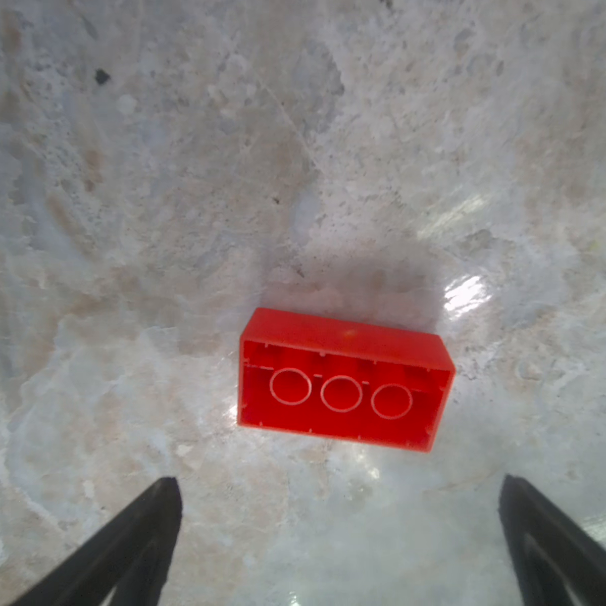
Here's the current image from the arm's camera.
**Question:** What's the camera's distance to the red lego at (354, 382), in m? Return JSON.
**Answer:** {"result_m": 0.104}

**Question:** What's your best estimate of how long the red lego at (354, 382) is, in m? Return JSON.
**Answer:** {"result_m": 0.063}

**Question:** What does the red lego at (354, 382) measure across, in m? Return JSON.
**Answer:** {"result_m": 0.035}

